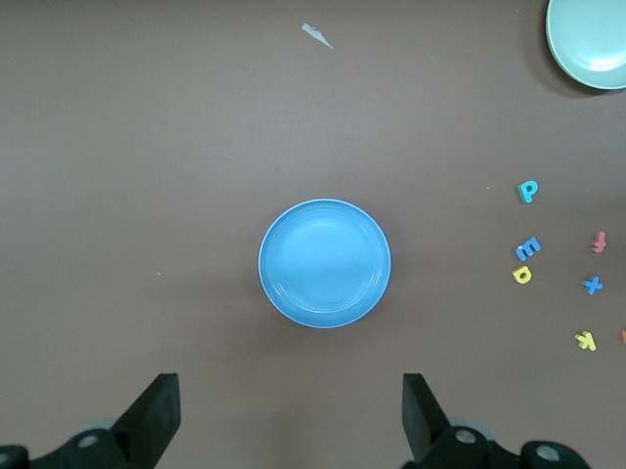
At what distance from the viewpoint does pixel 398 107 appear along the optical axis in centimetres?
56.1

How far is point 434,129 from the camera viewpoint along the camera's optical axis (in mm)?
566

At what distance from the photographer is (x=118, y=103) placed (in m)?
0.550

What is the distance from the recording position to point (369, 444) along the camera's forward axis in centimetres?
63.1

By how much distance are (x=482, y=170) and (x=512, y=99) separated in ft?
0.370

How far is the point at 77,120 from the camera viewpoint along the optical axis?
0.552 m

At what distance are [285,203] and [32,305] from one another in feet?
1.400

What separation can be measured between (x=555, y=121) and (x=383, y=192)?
28.0 centimetres

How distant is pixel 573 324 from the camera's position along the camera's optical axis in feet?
2.011

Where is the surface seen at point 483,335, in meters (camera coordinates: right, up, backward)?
(0.272, -0.157, -0.611)

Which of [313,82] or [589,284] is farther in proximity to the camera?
[589,284]

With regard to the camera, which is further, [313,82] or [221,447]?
[221,447]

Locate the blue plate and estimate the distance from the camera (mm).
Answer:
[325, 262], 582 mm

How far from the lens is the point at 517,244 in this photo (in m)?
0.593

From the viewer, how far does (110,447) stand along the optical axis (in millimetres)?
100

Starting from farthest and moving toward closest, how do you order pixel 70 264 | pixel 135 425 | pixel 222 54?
pixel 70 264
pixel 222 54
pixel 135 425

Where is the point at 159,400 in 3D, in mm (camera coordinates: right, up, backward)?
(-54, -56, -131)

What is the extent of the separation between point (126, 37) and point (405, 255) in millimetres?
520
